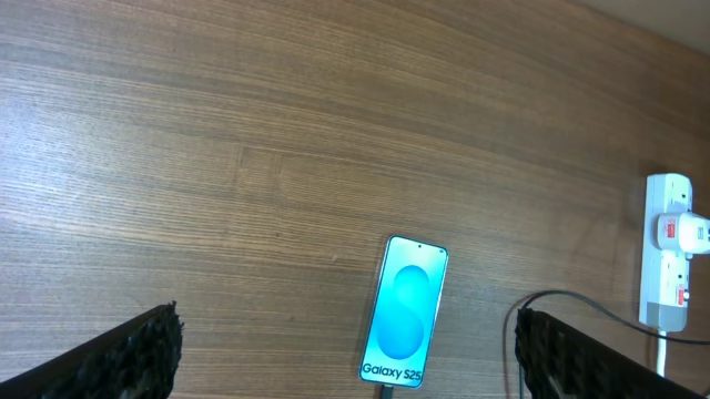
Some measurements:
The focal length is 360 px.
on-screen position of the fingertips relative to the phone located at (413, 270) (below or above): Below
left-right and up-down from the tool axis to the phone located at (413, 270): Right 5.9 centimetres / down 15.6 centimetres
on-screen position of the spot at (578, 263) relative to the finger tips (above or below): Above
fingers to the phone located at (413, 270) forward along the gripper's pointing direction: 23.0 centimetres
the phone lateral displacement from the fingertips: Right 5.9 centimetres
